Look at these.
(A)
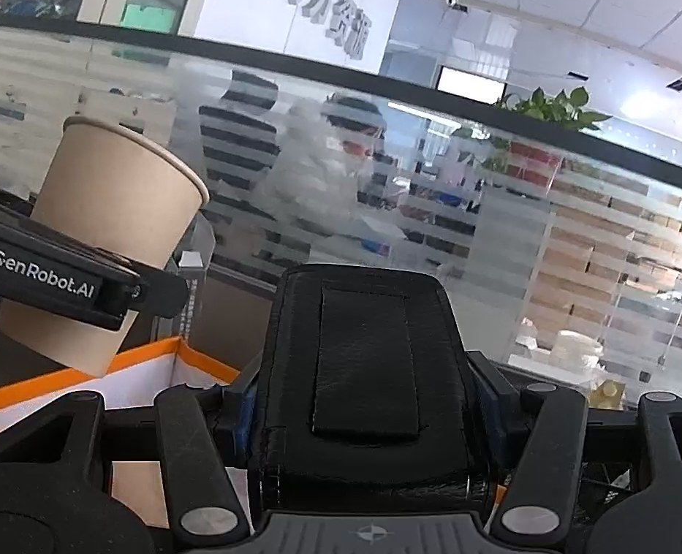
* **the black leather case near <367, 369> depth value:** 11 cm
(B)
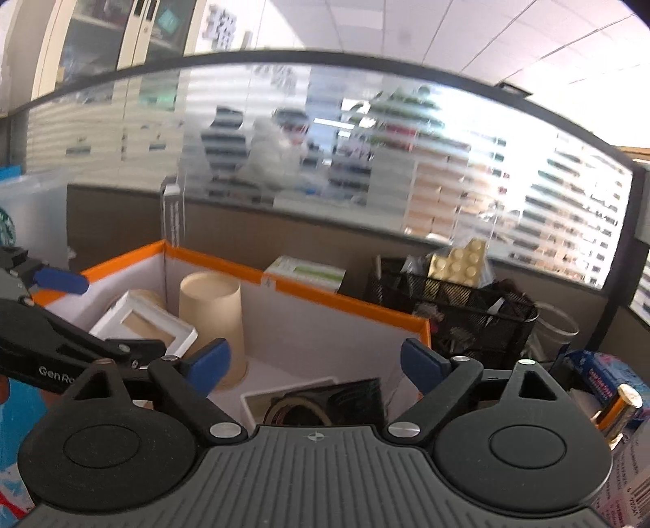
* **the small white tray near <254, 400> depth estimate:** 21 cm
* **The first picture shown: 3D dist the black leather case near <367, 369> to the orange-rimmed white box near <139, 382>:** 33 cm
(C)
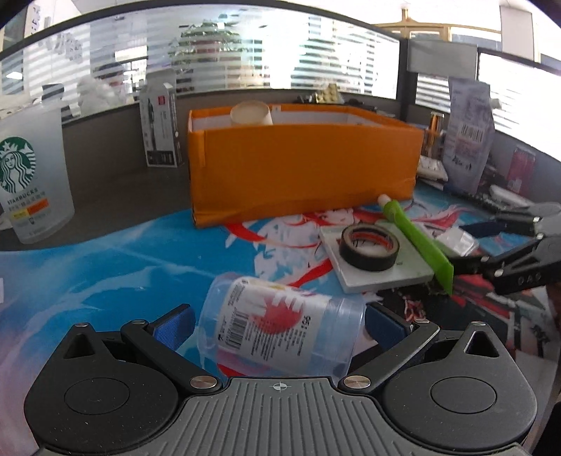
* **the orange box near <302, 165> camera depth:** 25 cm
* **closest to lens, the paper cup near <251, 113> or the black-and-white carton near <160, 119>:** the paper cup
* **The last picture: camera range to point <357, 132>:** 25 cm
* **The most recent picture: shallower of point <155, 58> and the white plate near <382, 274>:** the white plate near <382, 274>
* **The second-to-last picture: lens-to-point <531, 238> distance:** 32 cm
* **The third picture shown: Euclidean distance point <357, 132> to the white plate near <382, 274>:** 15 cm
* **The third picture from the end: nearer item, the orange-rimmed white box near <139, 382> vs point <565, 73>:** the orange-rimmed white box near <139, 382>
